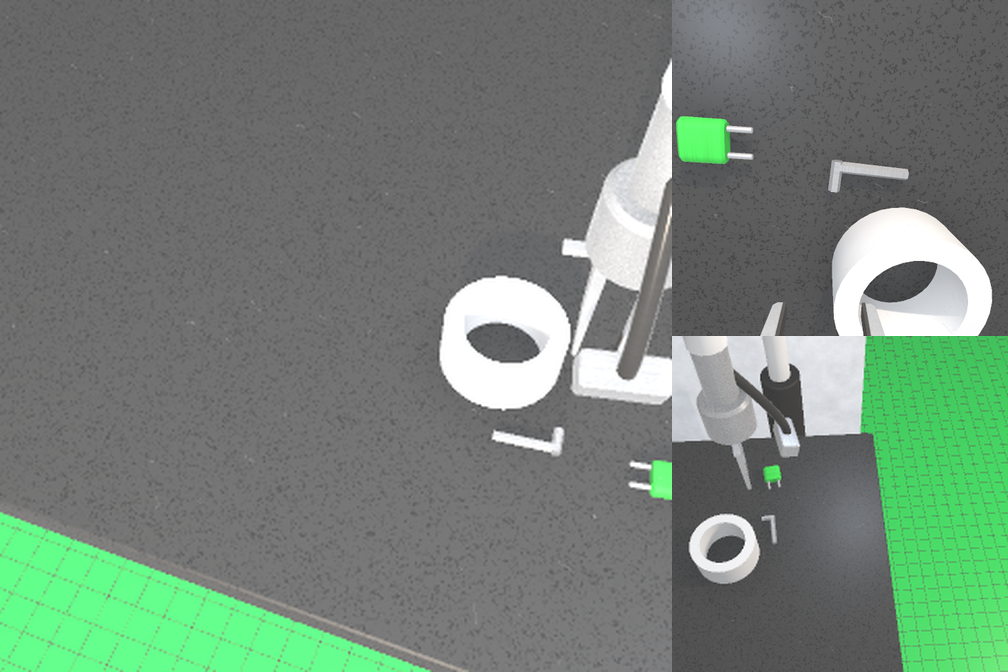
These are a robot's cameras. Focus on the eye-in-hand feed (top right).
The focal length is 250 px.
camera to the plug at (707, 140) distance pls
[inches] 6.7 in.
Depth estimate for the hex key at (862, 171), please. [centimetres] 18.8 cm.
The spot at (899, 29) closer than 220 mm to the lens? Yes.
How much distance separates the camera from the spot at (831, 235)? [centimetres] 20.8 cm.
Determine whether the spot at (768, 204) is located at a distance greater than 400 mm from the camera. No.
